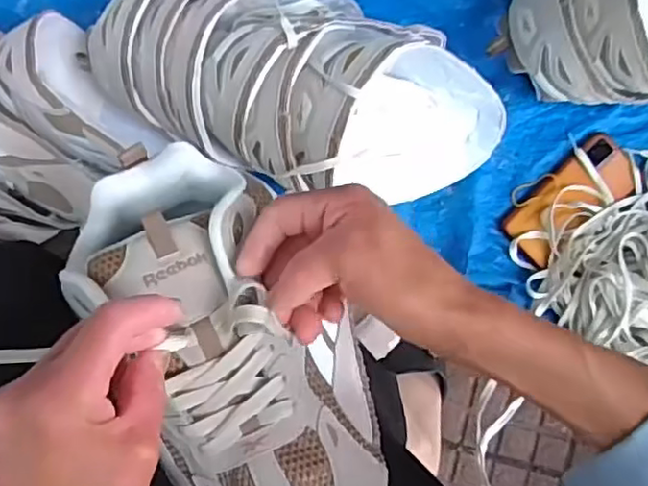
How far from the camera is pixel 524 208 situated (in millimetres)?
737

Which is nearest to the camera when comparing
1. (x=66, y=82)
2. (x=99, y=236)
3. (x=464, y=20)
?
(x=99, y=236)

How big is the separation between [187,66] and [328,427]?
1.281 feet

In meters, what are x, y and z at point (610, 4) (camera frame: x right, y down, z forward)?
(0.279, -0.232, 0.656)

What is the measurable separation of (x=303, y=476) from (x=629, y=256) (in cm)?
52.5

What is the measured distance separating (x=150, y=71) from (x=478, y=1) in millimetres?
384

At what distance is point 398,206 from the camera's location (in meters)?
0.726

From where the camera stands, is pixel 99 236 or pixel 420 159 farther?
pixel 420 159

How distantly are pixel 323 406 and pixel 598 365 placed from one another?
0.137 metres

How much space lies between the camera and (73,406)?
232mm

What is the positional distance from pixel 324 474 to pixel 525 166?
52.2 cm

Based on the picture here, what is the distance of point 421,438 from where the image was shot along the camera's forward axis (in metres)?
0.608

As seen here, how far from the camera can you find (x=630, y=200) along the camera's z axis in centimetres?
73.8

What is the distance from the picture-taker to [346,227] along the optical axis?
0.970 feet

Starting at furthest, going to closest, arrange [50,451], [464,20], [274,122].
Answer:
[464,20] → [274,122] → [50,451]

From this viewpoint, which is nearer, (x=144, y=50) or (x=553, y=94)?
(x=144, y=50)

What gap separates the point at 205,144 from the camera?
628 millimetres

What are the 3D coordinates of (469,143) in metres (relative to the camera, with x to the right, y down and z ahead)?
(0.161, -0.109, 0.731)

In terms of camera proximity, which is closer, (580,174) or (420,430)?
(420,430)

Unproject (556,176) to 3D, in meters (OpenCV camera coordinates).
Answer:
(0.260, -0.074, 0.739)

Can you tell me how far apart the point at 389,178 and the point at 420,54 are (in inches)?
5.74

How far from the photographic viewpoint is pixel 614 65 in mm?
671

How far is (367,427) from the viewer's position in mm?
355
